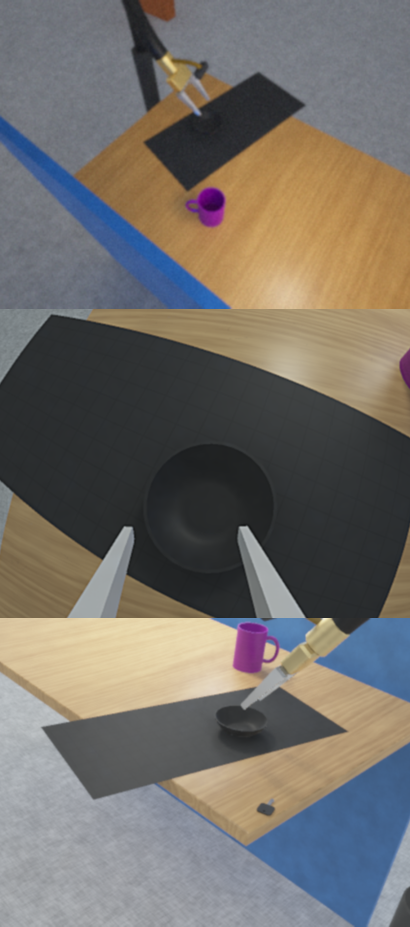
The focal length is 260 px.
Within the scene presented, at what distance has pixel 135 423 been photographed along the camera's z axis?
0.266 metres

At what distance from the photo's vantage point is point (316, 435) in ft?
0.838

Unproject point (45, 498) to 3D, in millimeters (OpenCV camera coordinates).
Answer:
(-180, 44, 248)

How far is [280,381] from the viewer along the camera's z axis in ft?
0.894

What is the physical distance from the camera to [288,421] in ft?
0.855

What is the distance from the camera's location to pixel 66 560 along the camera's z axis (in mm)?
232

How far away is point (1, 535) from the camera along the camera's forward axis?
1.028 meters

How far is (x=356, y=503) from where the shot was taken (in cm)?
23.6

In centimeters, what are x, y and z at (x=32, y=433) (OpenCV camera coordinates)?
(-21.7, -3.3, 26.9)

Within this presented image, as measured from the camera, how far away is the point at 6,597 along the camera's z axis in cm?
21.8

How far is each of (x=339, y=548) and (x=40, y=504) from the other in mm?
324

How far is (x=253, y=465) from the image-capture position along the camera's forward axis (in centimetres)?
22.2

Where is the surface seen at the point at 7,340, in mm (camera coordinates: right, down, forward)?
(-1523, -915, 1376)

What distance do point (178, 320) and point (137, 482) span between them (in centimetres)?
21.7
